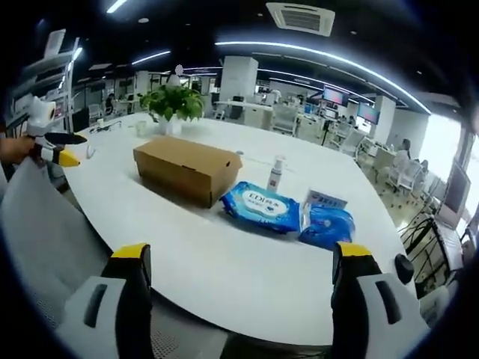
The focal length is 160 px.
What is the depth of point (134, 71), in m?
4.211
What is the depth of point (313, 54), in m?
3.252
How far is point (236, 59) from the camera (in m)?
4.554
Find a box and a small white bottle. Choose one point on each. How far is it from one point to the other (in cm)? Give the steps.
Box: at (187, 170), depth ~ 34.1 cm
Small white bottle: at (275, 175), depth ~ 39.7 cm
Difference in the image plane ~ 21.0 cm
Depth difference = 39.7 - 34.1 = 5.6 cm
Straight-line distance = sqrt(difference in the image plane**2 + depth difference**2) = sqrt(21.0**2 + 5.6**2) = 21.7 cm
